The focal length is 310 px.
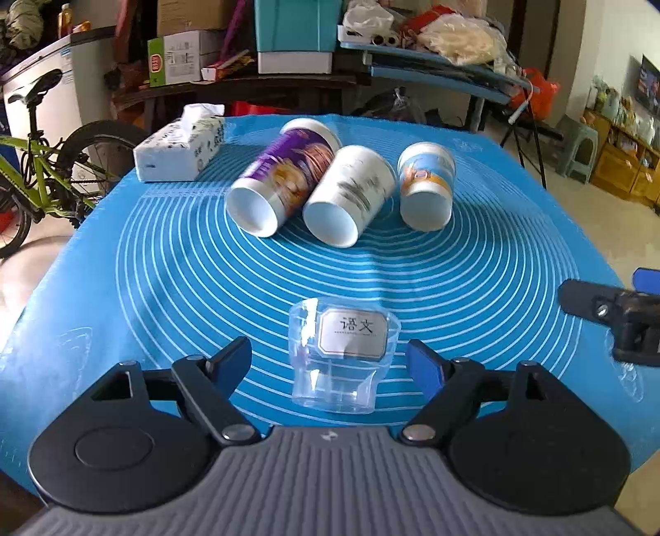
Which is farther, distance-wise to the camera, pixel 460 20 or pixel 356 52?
pixel 356 52

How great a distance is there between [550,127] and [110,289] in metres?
1.777

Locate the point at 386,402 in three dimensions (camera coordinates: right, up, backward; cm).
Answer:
(3.1, -7.6, -16.3)

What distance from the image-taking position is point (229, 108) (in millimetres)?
1052

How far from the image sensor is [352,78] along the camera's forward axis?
90.3 cm

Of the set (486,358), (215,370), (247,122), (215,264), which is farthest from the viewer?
(247,122)

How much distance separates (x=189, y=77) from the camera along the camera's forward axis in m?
0.860

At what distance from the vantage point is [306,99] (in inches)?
39.50

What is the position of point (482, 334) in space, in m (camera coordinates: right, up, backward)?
(0.109, -0.047, -0.201)

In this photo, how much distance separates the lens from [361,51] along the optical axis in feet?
2.893

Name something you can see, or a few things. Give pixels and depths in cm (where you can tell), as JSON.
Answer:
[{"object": "clear plastic cup", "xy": [342, 357]}, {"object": "blue mat", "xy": [474, 289], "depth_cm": 23.3}, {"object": "purple cup", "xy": [282, 182], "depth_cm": 23.9}, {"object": "tissue pack", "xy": [179, 151], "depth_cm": 30.7}]

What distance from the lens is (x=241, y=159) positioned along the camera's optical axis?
38.5 cm

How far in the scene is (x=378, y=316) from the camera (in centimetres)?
13.8

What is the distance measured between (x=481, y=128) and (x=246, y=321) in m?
1.836

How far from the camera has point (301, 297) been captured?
21.7 centimetres

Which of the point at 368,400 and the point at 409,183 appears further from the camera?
the point at 409,183

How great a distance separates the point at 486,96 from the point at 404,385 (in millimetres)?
1140

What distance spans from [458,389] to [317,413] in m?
0.100
